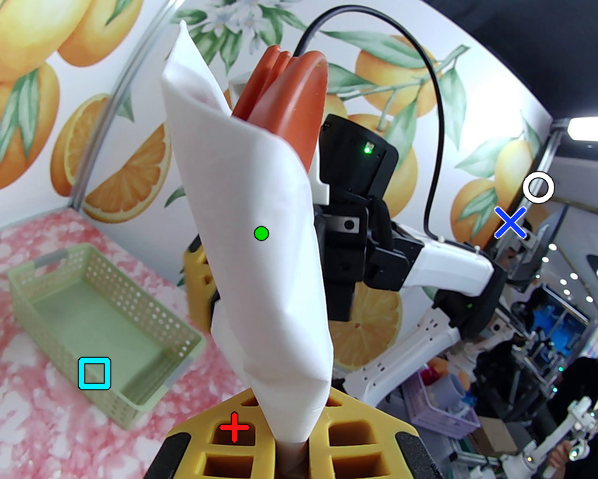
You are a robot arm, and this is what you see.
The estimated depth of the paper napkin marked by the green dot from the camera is five centimetres.
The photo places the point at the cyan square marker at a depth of thirty centimetres.
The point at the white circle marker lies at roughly sixty-one centimetres from the camera.
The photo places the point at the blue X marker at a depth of sixty-four centimetres.
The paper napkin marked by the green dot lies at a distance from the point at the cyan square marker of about thirty-eight centimetres.
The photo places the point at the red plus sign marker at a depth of seven centimetres.
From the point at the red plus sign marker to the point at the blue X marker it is eighty-one centimetres.
